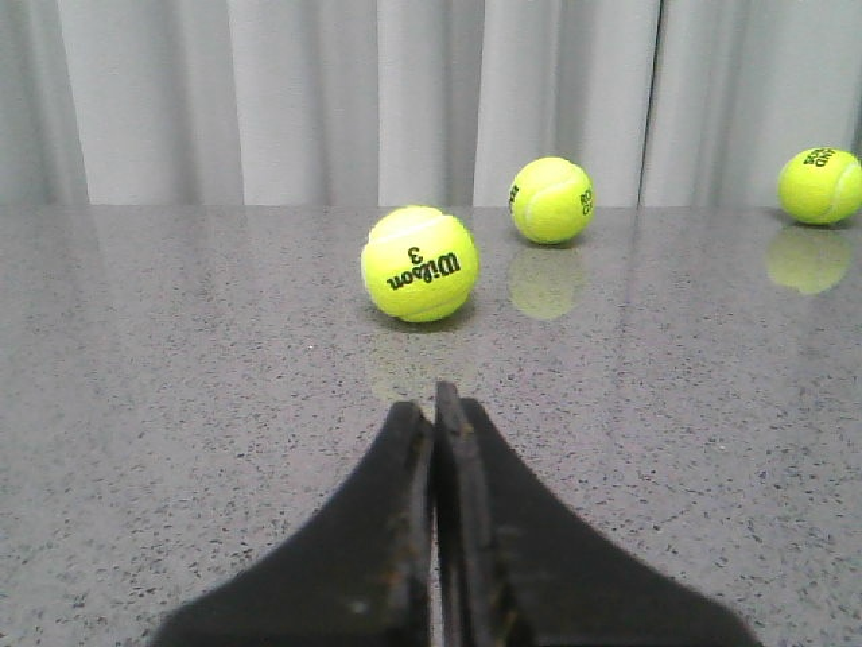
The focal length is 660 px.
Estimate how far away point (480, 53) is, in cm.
63.0
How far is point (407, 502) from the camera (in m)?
0.084
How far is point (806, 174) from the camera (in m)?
0.573
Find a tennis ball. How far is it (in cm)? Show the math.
Pixel: (420, 255)
Edges: (361, 264), (478, 264)
Size in the image = 478 − 361 = 117 px
True size ≈ 7.0 cm
Depth = focal length × true size ÷ size in the image = 660 × 7.0 ÷ 117 = 39.5 cm
